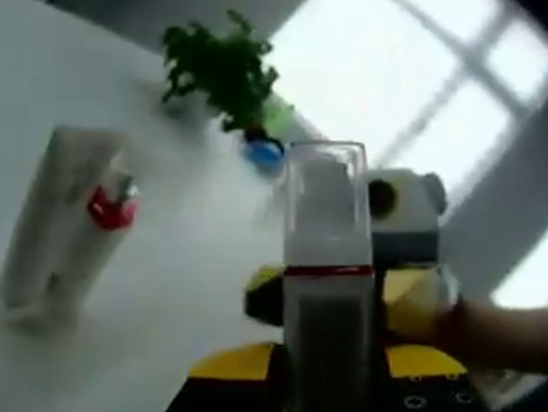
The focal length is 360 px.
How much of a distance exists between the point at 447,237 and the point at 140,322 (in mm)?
2343

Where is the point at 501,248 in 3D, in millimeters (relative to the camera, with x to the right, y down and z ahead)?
(1613, 328, 2172)

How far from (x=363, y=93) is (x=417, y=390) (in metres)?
2.449

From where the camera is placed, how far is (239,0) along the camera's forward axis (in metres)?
2.404

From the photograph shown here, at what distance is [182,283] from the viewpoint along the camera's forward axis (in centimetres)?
45.5

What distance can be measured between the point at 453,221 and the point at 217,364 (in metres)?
2.478

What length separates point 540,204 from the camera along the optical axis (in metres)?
2.054

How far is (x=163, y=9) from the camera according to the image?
100.30 inches

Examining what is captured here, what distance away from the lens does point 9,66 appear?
18.66 inches

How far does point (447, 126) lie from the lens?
7.225 feet

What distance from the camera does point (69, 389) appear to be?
0.741 ft

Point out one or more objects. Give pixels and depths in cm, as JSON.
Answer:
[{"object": "white tube", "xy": [63, 217], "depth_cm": 20.0}]

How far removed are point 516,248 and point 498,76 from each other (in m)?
1.252

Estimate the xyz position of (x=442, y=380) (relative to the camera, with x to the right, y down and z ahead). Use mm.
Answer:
(43, 47, 78)

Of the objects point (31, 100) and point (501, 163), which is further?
point (501, 163)

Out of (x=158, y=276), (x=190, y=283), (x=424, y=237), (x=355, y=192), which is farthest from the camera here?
(x=190, y=283)

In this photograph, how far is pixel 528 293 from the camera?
7.022 ft

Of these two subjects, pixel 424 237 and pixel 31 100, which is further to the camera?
pixel 31 100
